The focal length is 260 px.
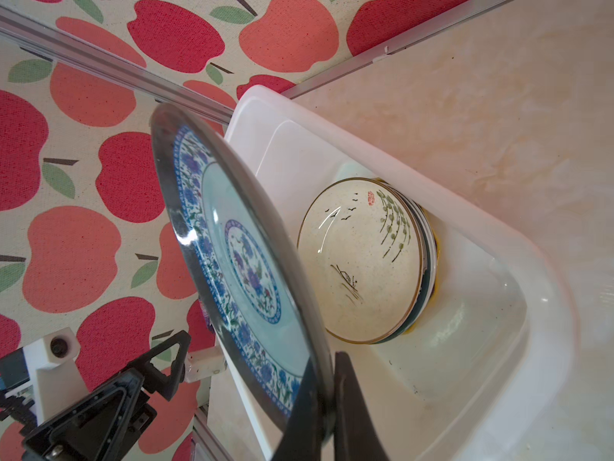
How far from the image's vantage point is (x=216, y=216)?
0.148 metres

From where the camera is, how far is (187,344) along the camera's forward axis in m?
0.327

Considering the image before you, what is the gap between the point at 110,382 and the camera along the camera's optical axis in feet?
0.788

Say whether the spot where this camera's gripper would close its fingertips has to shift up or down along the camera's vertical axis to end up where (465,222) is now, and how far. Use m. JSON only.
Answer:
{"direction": "up", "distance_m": 0.053}

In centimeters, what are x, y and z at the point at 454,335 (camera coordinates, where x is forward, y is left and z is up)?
(27.4, -16.2, -10.7)

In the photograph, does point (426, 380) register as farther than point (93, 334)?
No

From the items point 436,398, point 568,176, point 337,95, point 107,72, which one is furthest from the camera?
point 107,72

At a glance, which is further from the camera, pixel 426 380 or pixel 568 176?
pixel 426 380

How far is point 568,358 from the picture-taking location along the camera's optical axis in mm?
106

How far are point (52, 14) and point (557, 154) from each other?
0.740 m

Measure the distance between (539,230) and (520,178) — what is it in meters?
0.051

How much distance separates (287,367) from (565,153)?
29.4 centimetres

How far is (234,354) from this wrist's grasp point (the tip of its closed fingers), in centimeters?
10.5

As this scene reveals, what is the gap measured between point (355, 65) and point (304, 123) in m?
0.262

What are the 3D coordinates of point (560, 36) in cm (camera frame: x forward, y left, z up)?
(22.9, -24.7, 17.6)

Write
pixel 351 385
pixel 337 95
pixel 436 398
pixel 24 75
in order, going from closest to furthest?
pixel 351 385, pixel 436 398, pixel 337 95, pixel 24 75

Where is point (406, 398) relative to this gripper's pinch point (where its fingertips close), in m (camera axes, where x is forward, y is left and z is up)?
(0.209, -0.113, -0.138)

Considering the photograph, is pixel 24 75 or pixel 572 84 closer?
pixel 572 84

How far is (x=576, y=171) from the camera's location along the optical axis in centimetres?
21.4

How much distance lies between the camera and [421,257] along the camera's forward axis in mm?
248

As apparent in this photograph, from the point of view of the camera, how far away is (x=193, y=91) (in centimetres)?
62.1

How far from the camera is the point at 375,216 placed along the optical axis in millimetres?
285

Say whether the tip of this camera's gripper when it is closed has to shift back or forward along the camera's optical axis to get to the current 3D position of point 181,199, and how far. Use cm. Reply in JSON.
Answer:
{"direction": "forward", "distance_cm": 7.3}

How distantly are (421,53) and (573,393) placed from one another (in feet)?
1.242

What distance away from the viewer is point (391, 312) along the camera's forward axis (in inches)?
10.42

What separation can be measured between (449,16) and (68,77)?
669 mm

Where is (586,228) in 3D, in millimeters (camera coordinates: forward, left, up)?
(207, -243, 2)
